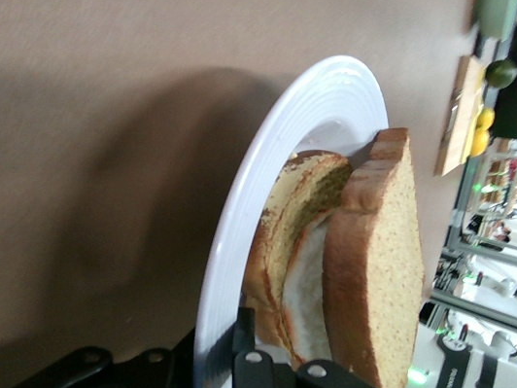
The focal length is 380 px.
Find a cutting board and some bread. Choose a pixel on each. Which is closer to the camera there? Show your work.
Cutting board: pixel (466, 99), depth: about 79.6 cm
Bread: pixel (307, 189), depth: about 19.2 cm
Compare the depths: 19.2 < 79.6
Answer: bread
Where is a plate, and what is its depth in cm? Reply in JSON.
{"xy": [332, 109], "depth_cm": 17.5}
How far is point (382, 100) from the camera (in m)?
0.22
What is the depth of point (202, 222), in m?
0.20
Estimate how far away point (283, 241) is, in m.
0.18
